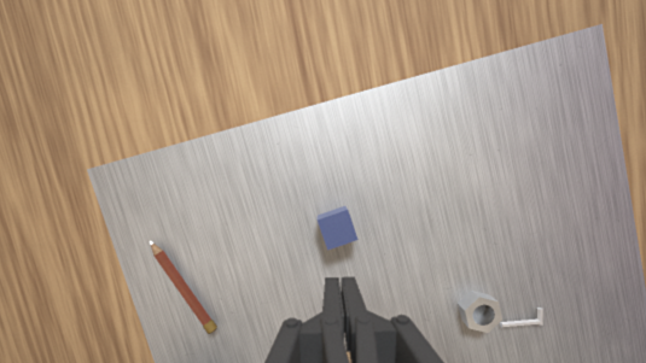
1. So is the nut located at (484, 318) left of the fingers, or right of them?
Right.
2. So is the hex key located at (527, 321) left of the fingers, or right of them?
Right.
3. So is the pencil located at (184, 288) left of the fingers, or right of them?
Left.
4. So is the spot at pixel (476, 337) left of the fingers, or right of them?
Right.
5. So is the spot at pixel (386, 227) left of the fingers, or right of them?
Right.
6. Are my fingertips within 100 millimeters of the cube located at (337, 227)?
Yes.
